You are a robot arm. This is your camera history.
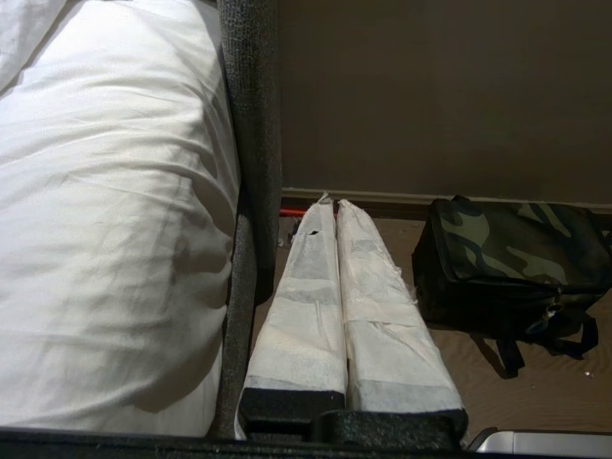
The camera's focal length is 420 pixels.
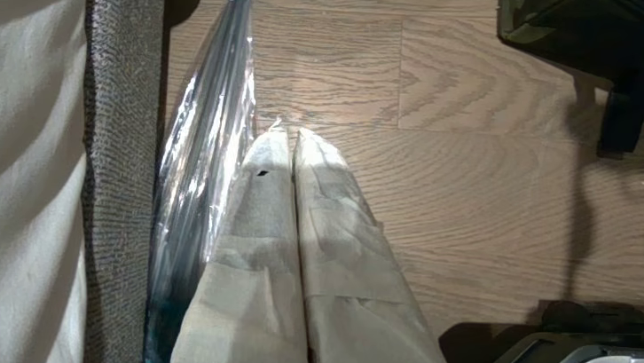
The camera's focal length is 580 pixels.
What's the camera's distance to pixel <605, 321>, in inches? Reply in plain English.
25.2 inches.
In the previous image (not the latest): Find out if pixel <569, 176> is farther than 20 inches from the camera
yes
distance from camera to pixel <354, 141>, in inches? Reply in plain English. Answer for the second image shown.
About 25.9 inches from the camera.
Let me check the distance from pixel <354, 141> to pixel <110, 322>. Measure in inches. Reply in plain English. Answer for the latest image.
I'd say 14.6 inches.
